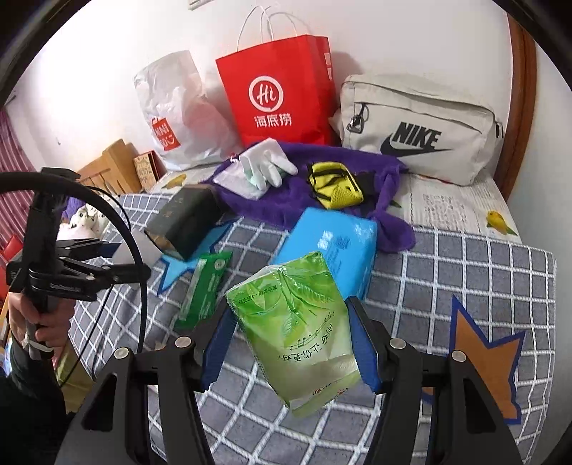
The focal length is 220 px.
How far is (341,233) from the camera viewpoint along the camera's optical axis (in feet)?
0.726

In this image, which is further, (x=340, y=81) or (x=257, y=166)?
(x=340, y=81)

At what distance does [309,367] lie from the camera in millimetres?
92

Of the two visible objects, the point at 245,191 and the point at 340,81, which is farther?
the point at 340,81

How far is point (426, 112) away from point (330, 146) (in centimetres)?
21.0

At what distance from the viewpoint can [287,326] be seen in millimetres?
96

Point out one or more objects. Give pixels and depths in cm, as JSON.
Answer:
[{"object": "green tissue pack", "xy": [297, 333], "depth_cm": 9.5}, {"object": "flat green wipes pack", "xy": [207, 286], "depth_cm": 27.7}, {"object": "blue tissue pack", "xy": [332, 250], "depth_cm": 20.9}]

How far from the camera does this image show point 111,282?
14.4 centimetres

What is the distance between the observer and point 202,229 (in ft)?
1.110

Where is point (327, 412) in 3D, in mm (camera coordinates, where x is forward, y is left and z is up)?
(147, -32, -146)

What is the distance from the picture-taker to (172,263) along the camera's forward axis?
32.3 cm

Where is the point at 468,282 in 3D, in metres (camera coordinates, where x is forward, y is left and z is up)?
(0.205, -0.221, -0.048)

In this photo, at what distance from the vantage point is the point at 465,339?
167 millimetres

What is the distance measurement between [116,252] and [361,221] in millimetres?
288

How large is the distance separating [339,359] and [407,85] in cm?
46.0

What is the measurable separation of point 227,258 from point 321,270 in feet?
0.722

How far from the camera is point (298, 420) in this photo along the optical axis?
5.95 inches

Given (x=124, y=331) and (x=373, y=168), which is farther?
(x=373, y=168)
